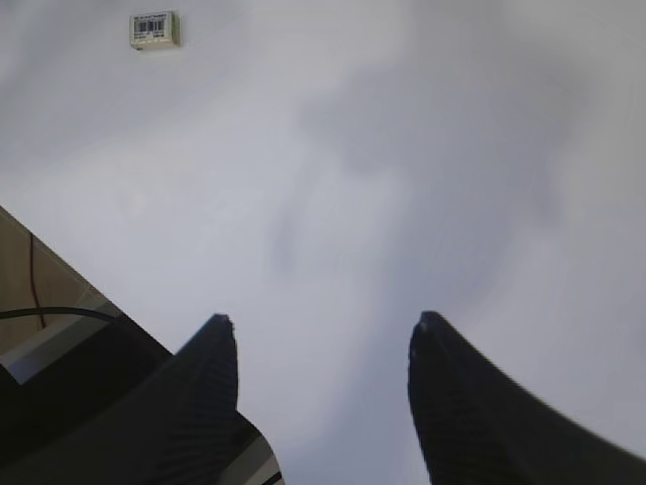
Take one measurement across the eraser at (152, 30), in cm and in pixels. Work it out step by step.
Physical size ≈ 3.6 cm
Endpoints: (129, 34), (181, 27)
Size in the image = √((181 - 129)² + (34 - 27)²) = 52 px
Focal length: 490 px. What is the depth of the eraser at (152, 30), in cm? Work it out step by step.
Distance = focal length · physical size / size in the image = 490 · 3.6 / 52 = 33.9 cm
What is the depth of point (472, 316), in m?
0.31
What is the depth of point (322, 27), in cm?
33.8
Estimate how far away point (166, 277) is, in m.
0.35
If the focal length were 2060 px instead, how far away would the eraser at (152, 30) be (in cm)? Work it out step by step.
Distance = focal length · physical size / size in the image = 2060 · 3.6 / 52 = 142.6 cm
